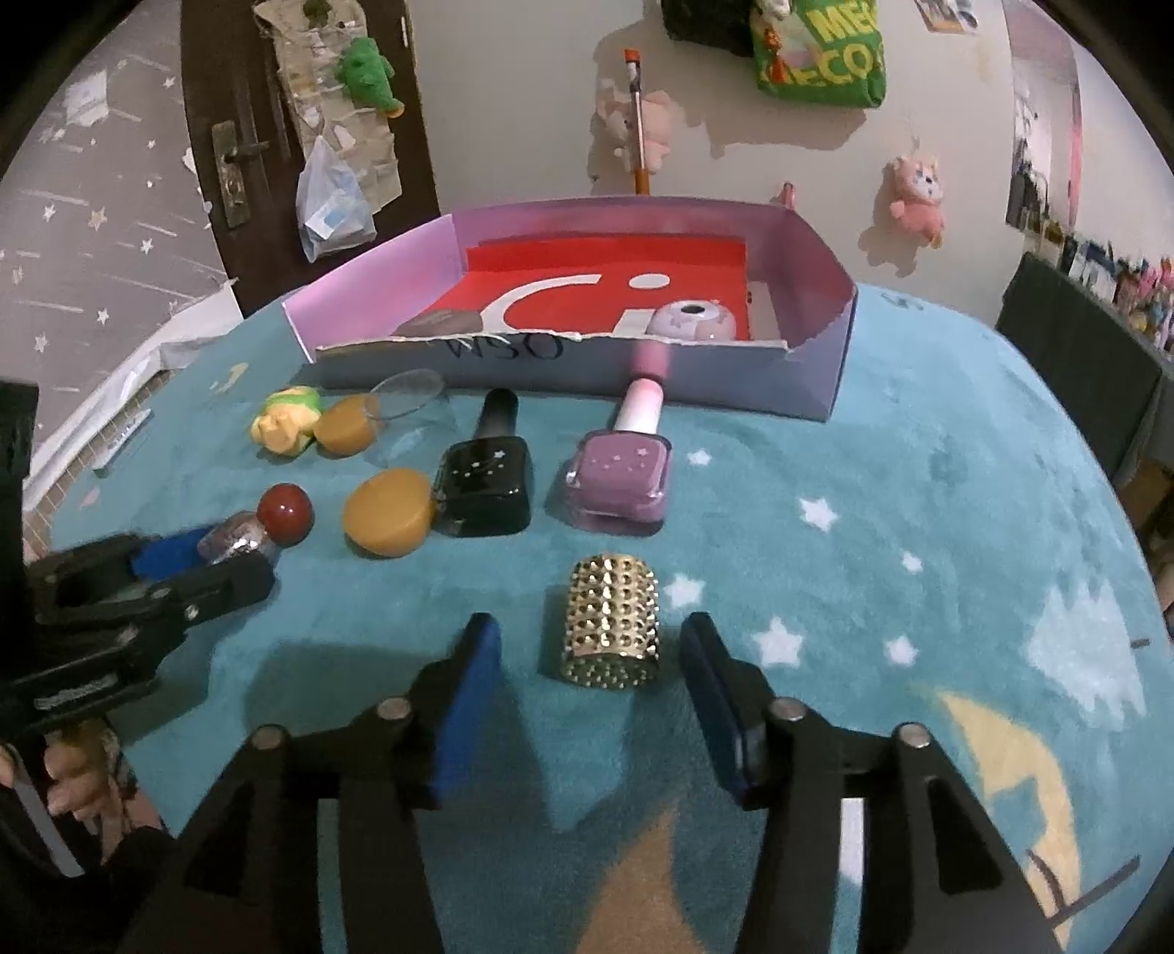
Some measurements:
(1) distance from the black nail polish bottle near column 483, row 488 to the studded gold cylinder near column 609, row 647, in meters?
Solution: 0.073 meters
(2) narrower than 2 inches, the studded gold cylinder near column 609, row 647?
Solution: Yes
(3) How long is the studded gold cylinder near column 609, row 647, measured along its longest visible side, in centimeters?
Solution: 3.7 centimeters
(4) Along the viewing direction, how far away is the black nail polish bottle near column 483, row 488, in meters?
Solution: 0.151 meters
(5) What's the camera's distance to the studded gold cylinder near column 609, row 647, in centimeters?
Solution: 10.8 centimeters
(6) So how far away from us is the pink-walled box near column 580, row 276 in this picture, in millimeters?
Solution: 345 millimeters
